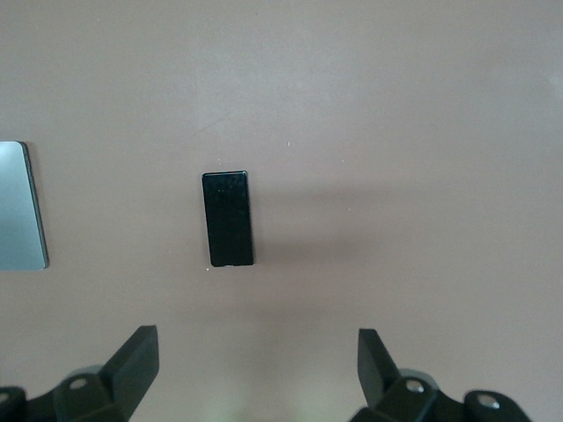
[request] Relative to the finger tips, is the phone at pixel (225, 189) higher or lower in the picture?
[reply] higher
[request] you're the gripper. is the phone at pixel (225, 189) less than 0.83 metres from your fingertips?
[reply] yes
